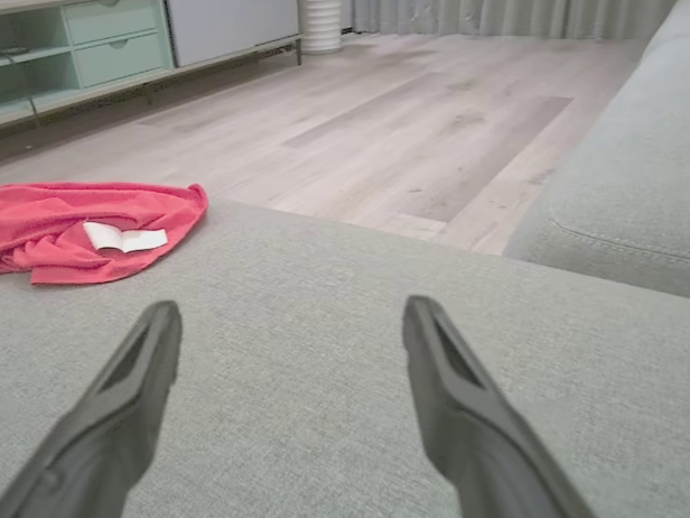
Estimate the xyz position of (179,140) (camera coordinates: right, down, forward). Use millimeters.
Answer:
(-606, -434, 1980)

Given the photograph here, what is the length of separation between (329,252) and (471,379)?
332mm

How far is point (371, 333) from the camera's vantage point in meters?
0.313

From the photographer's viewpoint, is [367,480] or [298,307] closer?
[367,480]

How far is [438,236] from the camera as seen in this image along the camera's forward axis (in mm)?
1249

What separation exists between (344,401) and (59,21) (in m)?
2.101

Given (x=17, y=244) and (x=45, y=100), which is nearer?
(x=17, y=244)

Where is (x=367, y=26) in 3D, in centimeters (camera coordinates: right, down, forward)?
(15.6, -166.6, 402.3)

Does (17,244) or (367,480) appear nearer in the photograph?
(367,480)

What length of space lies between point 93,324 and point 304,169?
1363mm

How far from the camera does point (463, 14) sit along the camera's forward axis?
366.6 centimetres

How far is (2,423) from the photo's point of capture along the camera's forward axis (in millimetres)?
262

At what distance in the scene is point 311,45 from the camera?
10.920ft

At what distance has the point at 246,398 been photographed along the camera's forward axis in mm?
270

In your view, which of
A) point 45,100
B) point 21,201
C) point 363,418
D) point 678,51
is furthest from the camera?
point 45,100

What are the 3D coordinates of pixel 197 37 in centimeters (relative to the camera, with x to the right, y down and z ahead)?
(-64.9, -97.4, 238.8)

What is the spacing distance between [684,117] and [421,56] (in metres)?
2.607

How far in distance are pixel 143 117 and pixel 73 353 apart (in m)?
2.209

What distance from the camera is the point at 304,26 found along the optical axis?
10.532 ft

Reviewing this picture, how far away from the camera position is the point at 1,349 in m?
0.315

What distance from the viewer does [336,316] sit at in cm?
33.2

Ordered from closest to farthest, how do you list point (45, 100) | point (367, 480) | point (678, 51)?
1. point (367, 480)
2. point (678, 51)
3. point (45, 100)

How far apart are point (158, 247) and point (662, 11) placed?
3.547 m
